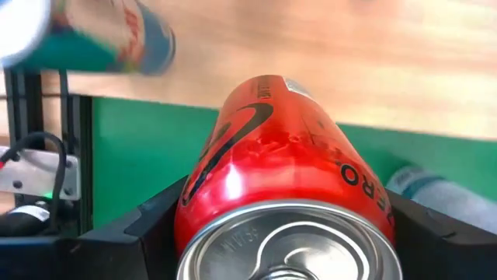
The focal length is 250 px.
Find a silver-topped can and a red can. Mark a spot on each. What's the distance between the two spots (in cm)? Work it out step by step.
Silver-topped can: pixel (300, 239), depth ≈ 5.7 cm
Red can: pixel (282, 168), depth ≈ 5.7 cm
Offset across the image ≈ 1.7 cm
Depth offset = 5.7 − 5.7 = 0.0 cm
Distance = √(offset across the image² + depth offset²) = √(1.7² + 0.0²) = 1.7 cm
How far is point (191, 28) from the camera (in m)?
0.207
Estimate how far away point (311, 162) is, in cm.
5.8
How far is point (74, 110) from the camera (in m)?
0.251
